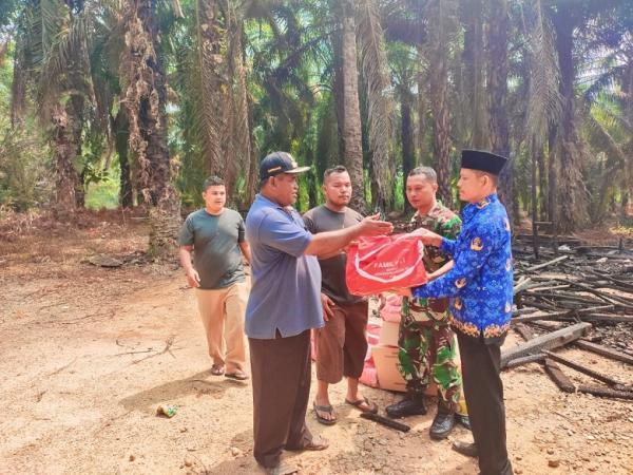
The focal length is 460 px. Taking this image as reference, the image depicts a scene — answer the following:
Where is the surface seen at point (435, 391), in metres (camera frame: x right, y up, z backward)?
(1.02, -1.32, -3.92)

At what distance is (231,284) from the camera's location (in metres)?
4.39

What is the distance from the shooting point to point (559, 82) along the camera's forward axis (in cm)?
1627

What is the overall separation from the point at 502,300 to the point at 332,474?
5.16 feet

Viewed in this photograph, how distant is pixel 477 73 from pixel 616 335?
28.5ft

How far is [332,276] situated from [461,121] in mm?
14151

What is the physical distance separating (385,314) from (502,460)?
1.50 meters

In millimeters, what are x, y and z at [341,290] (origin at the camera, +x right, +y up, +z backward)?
(196, -422, -3611)

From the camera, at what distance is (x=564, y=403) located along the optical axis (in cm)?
383

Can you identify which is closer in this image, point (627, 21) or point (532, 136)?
point (532, 136)

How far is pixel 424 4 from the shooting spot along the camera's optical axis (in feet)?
44.7

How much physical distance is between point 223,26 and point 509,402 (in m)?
9.34

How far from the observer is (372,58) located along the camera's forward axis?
29.5 feet

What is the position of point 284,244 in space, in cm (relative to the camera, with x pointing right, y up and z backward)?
(-19, -4, -263)

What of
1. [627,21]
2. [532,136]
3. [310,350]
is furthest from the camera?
[627,21]

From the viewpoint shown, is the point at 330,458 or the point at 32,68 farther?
the point at 32,68

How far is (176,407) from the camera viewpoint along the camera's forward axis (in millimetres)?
3910

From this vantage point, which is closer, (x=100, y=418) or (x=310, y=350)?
(x=310, y=350)

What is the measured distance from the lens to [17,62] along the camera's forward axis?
13727 millimetres

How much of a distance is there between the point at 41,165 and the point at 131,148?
335 inches

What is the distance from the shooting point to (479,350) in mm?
2664

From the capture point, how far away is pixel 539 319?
19.4 ft

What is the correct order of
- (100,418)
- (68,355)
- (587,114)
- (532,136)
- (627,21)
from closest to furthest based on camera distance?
(100,418) < (68,355) < (532,136) < (627,21) < (587,114)
